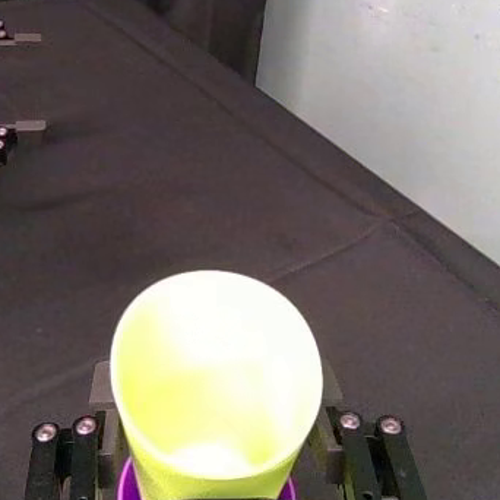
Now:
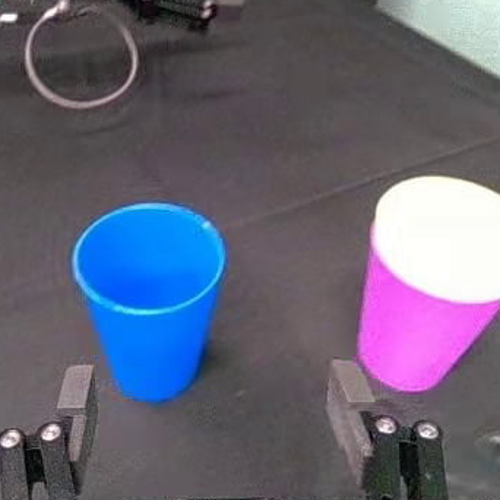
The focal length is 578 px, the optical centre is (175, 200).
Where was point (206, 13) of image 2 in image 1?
[0, 143]
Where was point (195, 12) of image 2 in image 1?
out of view
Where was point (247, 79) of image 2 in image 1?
[89, 180]
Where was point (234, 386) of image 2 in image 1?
out of view
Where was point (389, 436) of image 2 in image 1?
on the gripper
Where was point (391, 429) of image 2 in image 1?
on the gripper
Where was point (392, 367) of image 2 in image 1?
out of view
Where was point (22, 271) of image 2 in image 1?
out of view
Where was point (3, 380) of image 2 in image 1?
out of view
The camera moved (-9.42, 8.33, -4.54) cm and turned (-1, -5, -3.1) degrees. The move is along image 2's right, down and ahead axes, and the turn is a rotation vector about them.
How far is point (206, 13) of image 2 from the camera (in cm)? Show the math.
In image 1: (0, 143)
Lens distortion: small
Without the rotation = (0, 143) rotated by (1, 5, 3.1) degrees = (57, 126)
Shift in x = 57 - 206 = -149 px
Pixels from centre = 57 - 175 = -118 px
Depth = (focal length * move right - pixels from centre * move ahead) / shift = (578 * (-9.42) - (-118) * (-4.54)) / (-149) = (-5444.76 - 535.72) / (-149) = -5980.48 / (-149) = 40.1 cm
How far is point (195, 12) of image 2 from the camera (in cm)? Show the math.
In image 1: out of view, so can't triangulate
Estimated depth ≈ 39.7 cm
